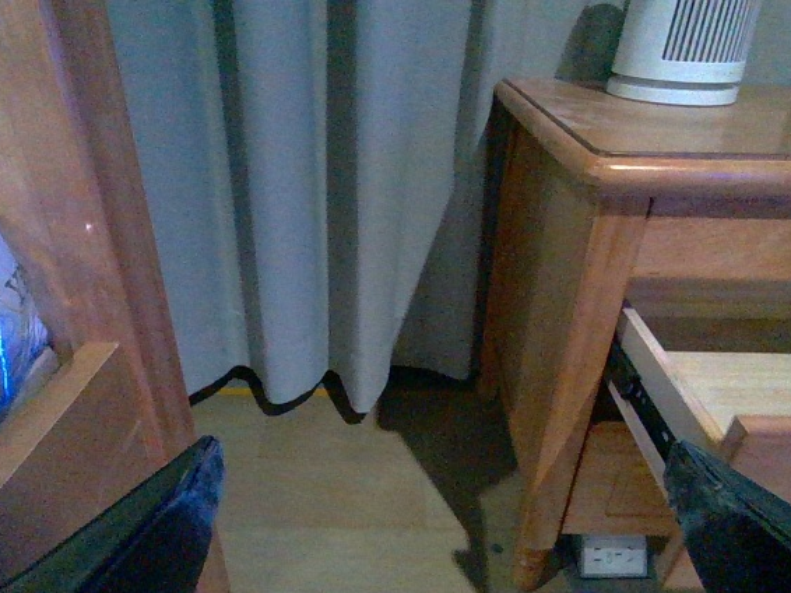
1. The drawer seen at (742,388) — how far ahead of the fingertips along the approach axis?
Something like 25.9cm.
2. Which way is the drawer seen at (742,388) from the gripper, left or right?
Right.
